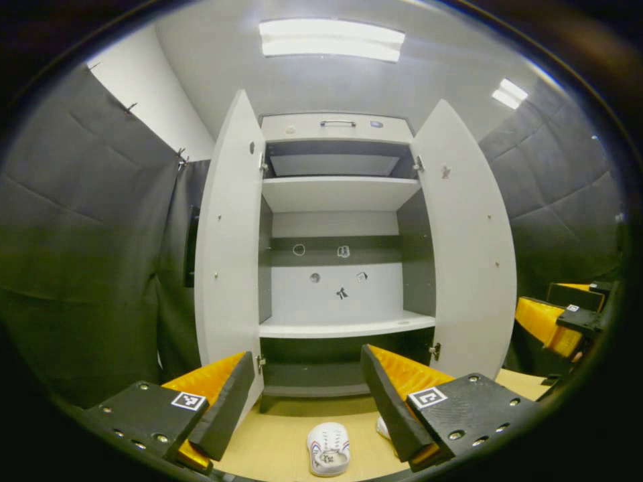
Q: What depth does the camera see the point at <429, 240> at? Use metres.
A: About 0.570 m.
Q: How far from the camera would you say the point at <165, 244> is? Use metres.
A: About 0.943 m.
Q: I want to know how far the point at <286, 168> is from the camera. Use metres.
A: About 0.854 m.
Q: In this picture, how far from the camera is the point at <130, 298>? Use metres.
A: About 0.634 m.
